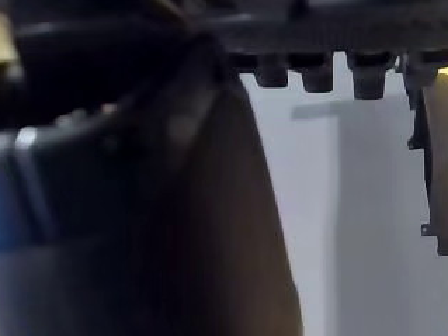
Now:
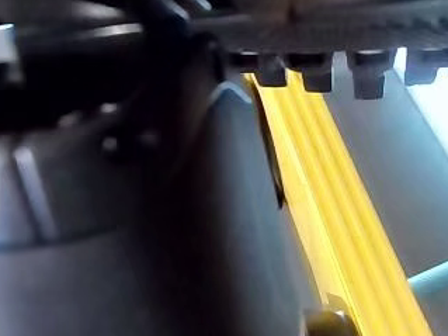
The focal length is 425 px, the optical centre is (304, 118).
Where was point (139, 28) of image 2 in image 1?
moved
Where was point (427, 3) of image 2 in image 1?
on the gripper
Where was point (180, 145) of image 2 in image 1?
on the gripper
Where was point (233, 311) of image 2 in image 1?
on the gripper
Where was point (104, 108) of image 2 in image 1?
on the gripper
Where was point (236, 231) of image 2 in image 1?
on the gripper
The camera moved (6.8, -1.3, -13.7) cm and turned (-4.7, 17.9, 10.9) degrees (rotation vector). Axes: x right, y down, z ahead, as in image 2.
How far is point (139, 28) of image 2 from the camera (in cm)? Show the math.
Same point in image 1: it moved, so can't triangulate
Depth by eye ≈ 5.3 cm
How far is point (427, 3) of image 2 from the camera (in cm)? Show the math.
Same point in image 1: it moves with the camera, so can't triangulate
Depth by eye ≈ 5.0 cm
